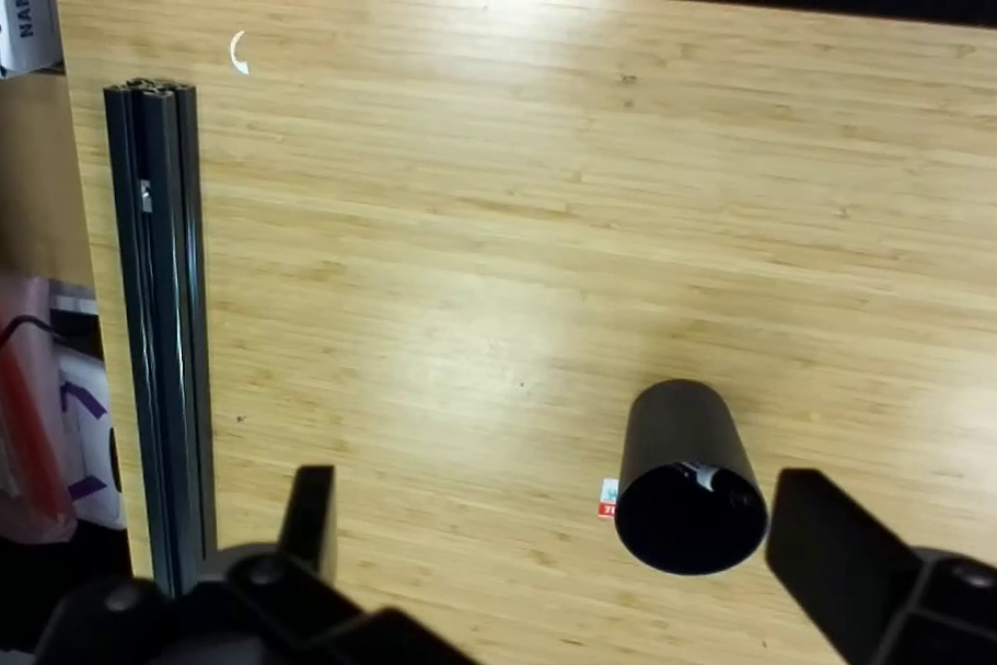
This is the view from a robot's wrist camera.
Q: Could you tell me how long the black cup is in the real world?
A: approximately 5.3 in
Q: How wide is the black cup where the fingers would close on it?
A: approximately 3.4 in
